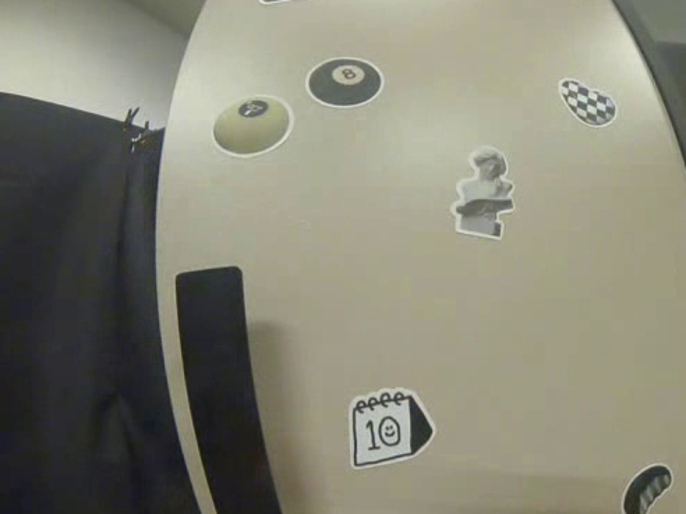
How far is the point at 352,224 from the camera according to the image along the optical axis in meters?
0.240

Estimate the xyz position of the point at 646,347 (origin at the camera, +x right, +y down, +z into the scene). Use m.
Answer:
(0.185, 0.056, 0.221)

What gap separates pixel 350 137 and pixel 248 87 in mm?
82

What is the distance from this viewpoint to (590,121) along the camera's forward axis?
26.4cm

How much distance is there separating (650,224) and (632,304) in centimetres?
6.6

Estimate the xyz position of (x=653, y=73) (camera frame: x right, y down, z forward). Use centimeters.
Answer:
(23.2, -19.7, 27.8)

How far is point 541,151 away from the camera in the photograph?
0.256 metres

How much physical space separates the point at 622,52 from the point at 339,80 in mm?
234

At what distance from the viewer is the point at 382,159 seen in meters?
0.251

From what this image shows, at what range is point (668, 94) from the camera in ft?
0.884

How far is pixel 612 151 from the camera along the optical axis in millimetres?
258

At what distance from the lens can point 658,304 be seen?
0.228 m

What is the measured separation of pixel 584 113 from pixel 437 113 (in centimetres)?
10.7

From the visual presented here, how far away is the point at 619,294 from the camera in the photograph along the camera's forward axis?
230 millimetres

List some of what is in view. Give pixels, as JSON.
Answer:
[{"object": "black handle", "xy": [230, 410]}, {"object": "door", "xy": [526, 328]}]
